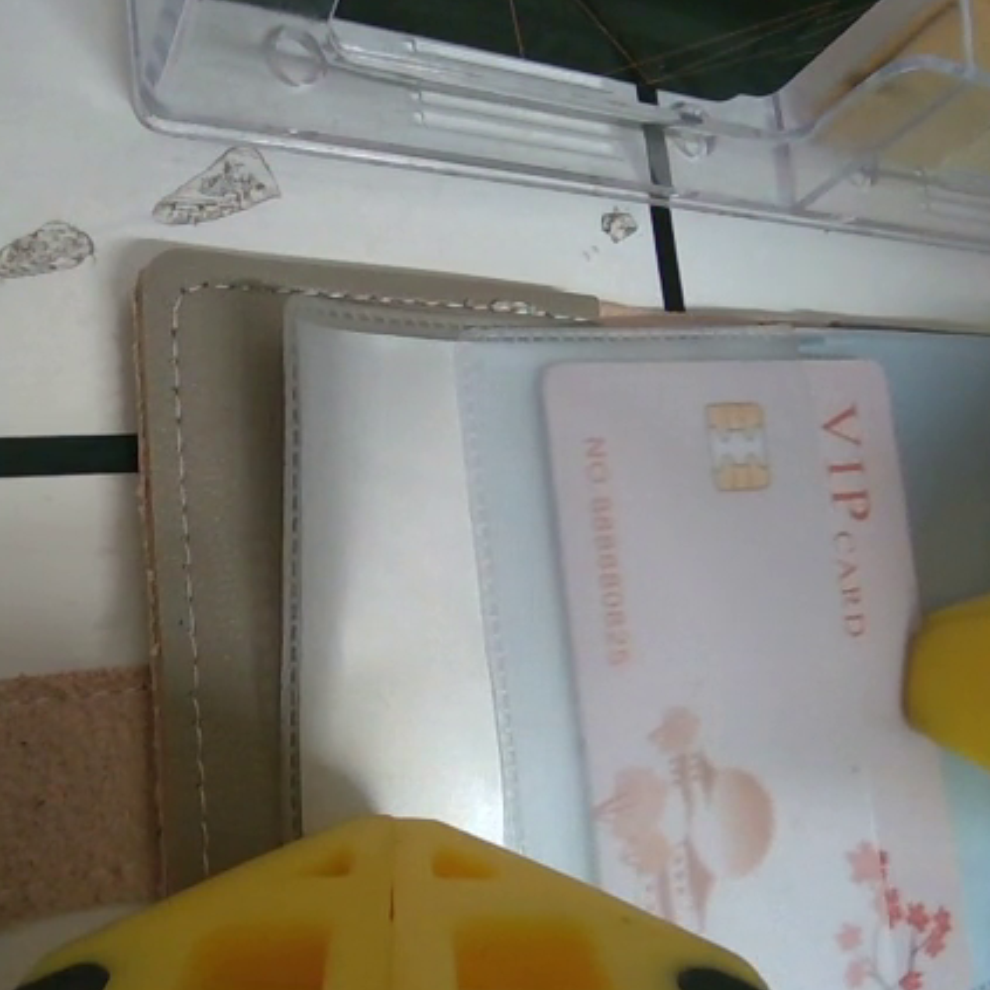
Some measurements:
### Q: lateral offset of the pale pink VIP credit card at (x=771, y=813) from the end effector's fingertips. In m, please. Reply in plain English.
Maybe 0.047 m to the right.

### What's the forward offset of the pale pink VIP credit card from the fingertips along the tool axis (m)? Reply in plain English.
0.017 m from the fingertips.

